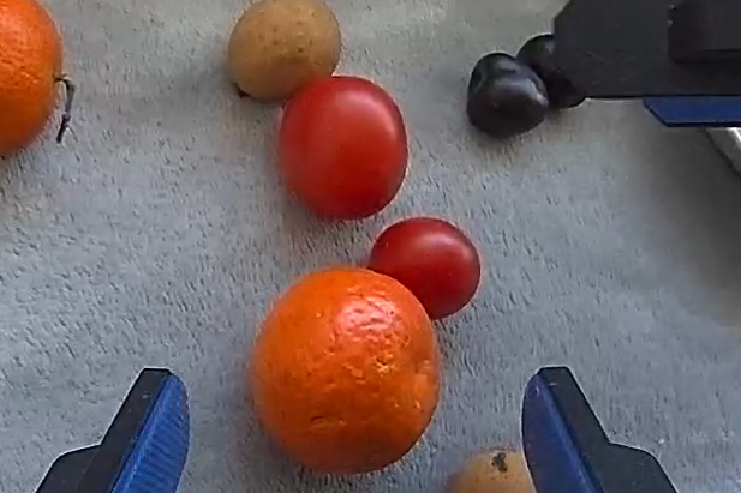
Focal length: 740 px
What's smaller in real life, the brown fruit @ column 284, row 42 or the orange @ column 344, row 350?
The brown fruit.
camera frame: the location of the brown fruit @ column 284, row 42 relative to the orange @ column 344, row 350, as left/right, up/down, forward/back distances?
Left 1.5 centimeters, up 6.3 centimeters, forward 4.0 centimeters.
